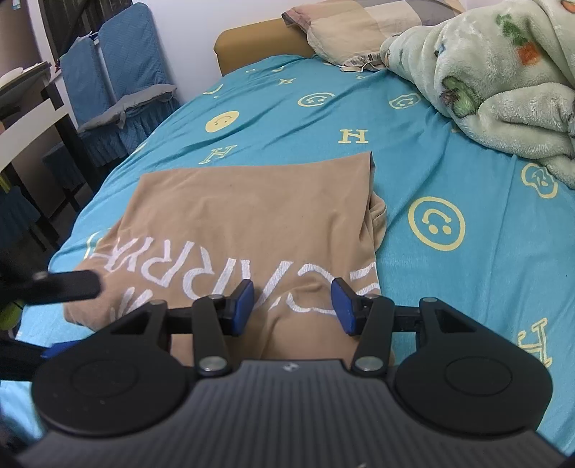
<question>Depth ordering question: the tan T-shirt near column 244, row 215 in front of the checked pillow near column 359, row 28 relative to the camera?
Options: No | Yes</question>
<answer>Yes</answer>
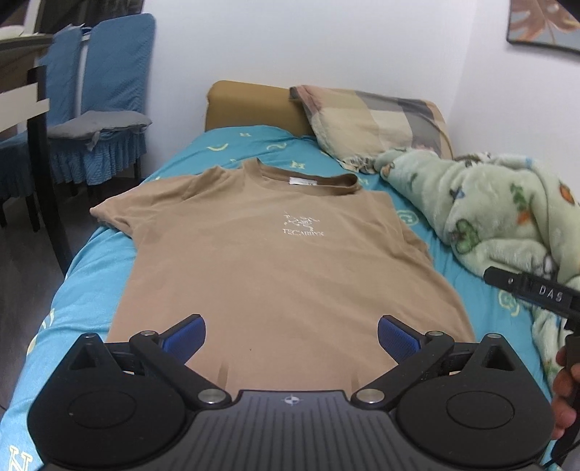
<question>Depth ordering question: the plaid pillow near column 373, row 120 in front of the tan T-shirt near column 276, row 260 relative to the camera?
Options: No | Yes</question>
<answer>No</answer>
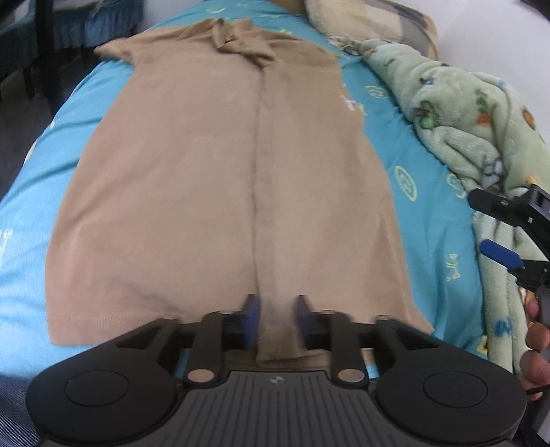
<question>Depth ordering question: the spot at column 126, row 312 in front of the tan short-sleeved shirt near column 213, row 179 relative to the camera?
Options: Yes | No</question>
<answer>Yes</answer>
